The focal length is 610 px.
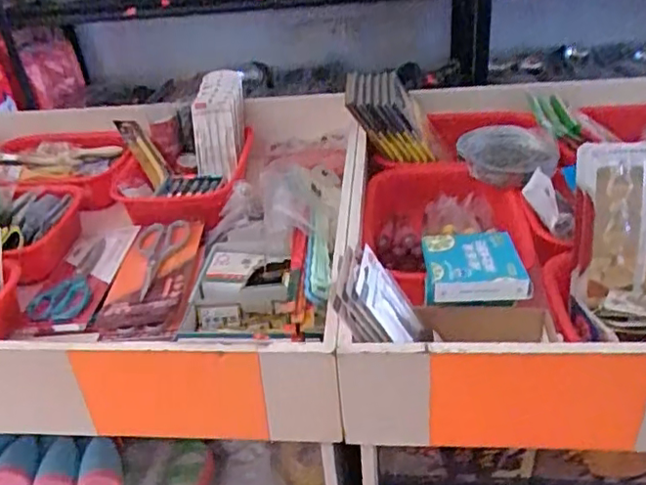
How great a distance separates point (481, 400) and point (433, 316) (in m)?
0.131

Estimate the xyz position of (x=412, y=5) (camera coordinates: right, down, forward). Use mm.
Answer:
(285, -753, 1957)

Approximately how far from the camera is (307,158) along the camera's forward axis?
1410 millimetres

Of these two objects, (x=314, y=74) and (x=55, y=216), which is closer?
(x=55, y=216)

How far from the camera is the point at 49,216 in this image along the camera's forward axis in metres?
1.076

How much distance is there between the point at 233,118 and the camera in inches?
53.49

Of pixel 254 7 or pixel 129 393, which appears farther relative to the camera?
pixel 254 7

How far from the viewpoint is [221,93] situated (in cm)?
133.2

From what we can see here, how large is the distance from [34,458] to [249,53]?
4.814 feet

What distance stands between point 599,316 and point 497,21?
1445 millimetres

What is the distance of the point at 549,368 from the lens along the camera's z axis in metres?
0.655

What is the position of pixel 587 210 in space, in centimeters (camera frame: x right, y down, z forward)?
(35.7, -4.3, 83.6)

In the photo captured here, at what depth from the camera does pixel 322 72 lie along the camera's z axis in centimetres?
230.8

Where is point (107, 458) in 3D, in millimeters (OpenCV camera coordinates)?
(-425, 426, 1206)

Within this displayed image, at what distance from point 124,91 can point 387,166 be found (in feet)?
4.826

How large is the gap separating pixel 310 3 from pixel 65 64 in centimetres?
90.1

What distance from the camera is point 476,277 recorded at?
737 mm

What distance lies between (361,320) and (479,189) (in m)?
0.492

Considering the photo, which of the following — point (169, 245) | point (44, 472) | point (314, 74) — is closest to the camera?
point (169, 245)

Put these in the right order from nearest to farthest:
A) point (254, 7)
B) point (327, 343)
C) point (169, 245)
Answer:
point (327, 343) < point (169, 245) < point (254, 7)

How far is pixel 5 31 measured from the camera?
6.443ft

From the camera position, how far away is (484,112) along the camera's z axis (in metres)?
1.282
